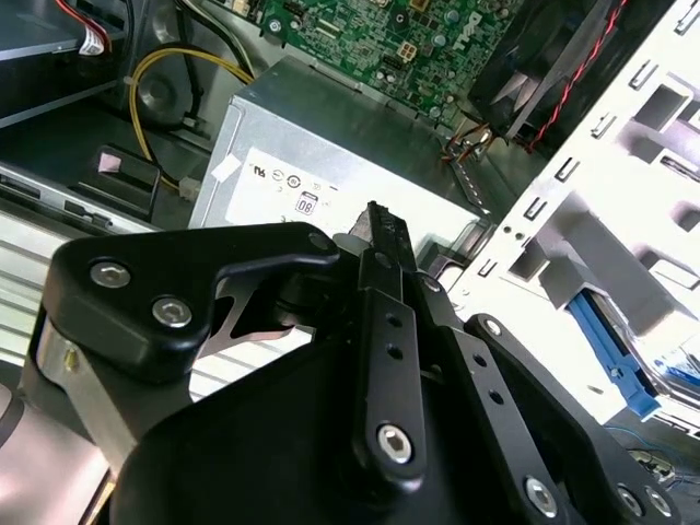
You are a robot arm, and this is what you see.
camera-to-spot at pixel column 651, row 303 distance (meters) = 0.275
camera-to-spot at pixel column 527, row 458 distance (meters) = 0.069
camera-to-spot at pixel column 323, row 155 distance (meters) = 0.205
camera-to-spot at pixel column 31, row 277 distance (meters) = 0.236
camera-to-spot at pixel column 401, row 296 distance (meters) = 0.107
camera-to-spot at pixel column 26, row 168 distance (meters) = 0.224
depth reading for the spot at pixel column 112, row 56 (meters) = 0.292
